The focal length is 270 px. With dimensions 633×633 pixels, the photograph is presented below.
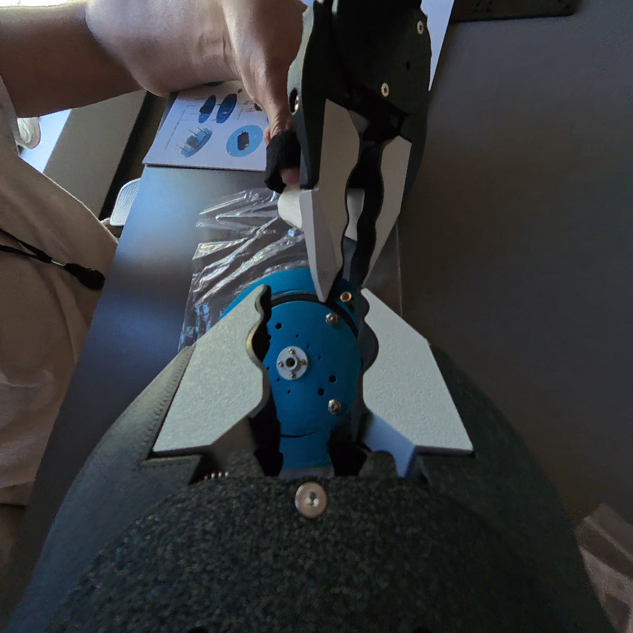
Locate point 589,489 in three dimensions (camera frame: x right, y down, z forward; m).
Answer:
(0.134, 0.085, 0.130)

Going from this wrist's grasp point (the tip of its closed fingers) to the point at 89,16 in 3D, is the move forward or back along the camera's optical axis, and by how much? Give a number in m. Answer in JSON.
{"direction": "forward", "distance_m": 0.142}

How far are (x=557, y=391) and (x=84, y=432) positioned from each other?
0.34 meters

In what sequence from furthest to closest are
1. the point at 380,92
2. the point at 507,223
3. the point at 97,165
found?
the point at 97,165, the point at 507,223, the point at 380,92

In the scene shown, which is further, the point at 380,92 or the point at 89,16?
the point at 89,16

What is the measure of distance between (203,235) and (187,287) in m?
0.05

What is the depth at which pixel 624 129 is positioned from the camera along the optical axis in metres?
0.17

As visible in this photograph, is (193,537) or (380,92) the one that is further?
(380,92)

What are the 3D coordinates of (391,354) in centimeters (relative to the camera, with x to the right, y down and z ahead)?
(2.5, 1.3, 8.9)

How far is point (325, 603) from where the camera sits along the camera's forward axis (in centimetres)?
3.8

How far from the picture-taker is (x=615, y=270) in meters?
0.15

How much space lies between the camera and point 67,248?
1.166 feet

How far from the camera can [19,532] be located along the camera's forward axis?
0.21 m

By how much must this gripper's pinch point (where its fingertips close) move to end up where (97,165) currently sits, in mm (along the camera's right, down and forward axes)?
(-1147, -777, 1239)

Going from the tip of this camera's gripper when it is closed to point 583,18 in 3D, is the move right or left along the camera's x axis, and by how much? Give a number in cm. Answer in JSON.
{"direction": "right", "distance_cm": 20.4}

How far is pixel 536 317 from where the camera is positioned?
15.7 centimetres

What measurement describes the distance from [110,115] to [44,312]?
1.75 meters

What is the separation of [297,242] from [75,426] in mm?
243

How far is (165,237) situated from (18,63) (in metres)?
0.28

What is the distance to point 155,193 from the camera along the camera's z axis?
280 millimetres

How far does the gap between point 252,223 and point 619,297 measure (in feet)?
0.83

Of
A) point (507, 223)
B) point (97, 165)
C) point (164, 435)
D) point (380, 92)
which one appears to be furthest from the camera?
point (97, 165)

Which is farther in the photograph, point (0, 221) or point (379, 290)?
point (0, 221)

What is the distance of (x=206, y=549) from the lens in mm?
44

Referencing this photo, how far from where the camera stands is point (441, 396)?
0.07 metres

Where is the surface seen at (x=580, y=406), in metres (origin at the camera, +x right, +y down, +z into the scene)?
(0.139, 0.048, 0.140)

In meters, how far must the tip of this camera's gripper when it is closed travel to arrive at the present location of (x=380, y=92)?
0.11
